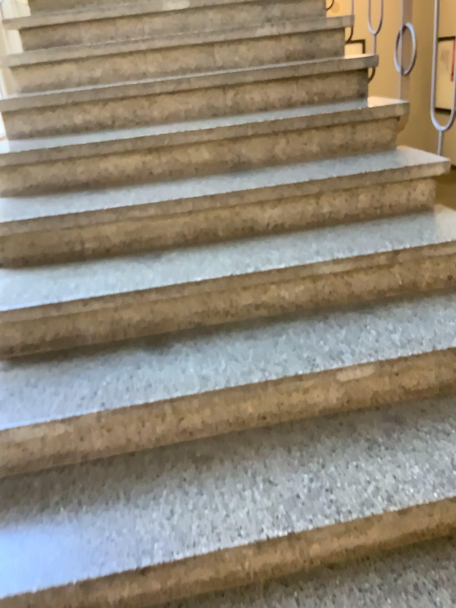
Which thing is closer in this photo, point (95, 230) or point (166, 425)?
point (166, 425)

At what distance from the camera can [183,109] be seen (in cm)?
211

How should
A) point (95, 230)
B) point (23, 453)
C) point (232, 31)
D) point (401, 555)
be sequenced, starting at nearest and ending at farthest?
point (401, 555) → point (23, 453) → point (95, 230) → point (232, 31)

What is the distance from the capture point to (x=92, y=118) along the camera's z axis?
2.09m

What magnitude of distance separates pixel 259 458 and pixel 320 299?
1.76 ft

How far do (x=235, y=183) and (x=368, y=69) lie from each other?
849 mm

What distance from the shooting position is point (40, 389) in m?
1.32

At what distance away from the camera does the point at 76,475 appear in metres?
1.26

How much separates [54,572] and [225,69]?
204cm

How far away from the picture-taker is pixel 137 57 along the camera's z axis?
232cm

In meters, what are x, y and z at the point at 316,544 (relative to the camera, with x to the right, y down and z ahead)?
(0.19, 0.52, 1.08)

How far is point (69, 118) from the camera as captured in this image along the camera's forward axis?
2094mm

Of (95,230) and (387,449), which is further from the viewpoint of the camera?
(95,230)

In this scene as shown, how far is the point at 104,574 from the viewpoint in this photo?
1.02 metres

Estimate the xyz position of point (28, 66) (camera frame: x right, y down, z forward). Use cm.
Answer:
(-90, -105, 234)

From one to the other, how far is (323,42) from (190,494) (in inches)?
79.4

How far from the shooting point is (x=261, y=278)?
149cm

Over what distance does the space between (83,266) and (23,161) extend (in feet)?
1.71

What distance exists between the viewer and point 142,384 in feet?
4.21

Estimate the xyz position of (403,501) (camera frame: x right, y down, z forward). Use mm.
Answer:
(374, 431, 1085)

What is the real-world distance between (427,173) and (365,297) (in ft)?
1.77

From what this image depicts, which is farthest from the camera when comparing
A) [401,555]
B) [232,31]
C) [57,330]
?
[232,31]

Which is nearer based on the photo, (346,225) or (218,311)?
(218,311)
